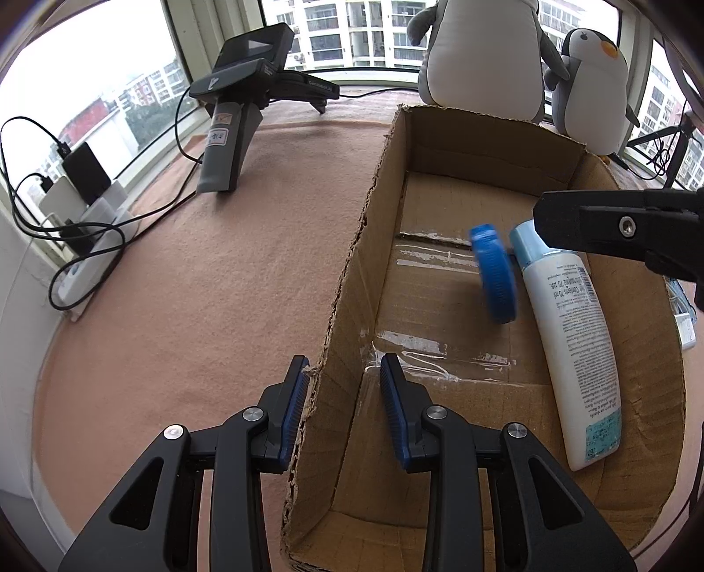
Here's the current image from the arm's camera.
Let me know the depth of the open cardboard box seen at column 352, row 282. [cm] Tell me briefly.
Somewhere near 9.5 centimeters.
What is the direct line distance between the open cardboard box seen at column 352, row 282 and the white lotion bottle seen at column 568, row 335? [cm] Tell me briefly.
Somewhere around 10.9 centimeters.
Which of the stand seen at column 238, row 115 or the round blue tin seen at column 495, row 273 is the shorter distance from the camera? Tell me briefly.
The round blue tin sits closer.
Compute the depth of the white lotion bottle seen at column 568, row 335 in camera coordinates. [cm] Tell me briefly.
9.8 centimeters, roughly.
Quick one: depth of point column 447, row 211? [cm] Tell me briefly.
The depth is 17.7 centimeters.
